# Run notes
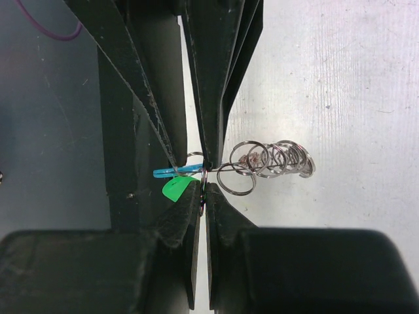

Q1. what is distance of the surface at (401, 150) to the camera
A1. 33.0 cm

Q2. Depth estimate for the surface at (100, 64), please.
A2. 46.3 cm

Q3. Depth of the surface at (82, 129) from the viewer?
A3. 49.3 cm

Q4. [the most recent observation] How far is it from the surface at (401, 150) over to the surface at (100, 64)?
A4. 49.0 cm

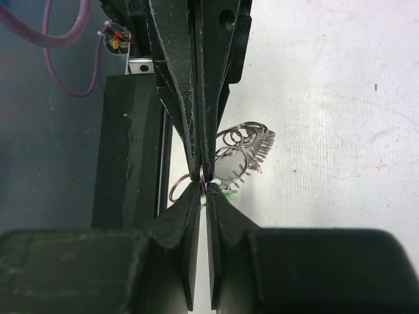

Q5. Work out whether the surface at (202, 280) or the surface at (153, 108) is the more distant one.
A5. The surface at (153, 108)

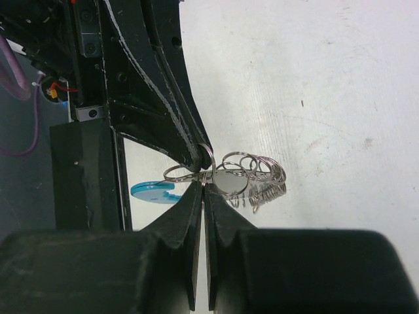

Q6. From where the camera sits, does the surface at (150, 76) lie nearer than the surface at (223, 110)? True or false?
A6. True

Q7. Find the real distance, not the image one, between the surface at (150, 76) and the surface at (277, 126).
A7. 35.4 cm

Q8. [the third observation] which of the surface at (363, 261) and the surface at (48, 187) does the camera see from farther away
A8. The surface at (48, 187)

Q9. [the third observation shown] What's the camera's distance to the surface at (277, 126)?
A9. 46.5 cm

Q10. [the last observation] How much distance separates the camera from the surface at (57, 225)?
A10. 50.7 cm

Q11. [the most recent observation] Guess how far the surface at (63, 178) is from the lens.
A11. 51.6 cm

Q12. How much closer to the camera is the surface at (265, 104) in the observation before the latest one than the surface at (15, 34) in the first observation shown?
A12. 7.5 cm

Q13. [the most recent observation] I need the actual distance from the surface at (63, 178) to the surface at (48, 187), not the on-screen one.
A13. 3.8 cm

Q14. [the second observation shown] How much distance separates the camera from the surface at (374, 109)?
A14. 40.5 cm

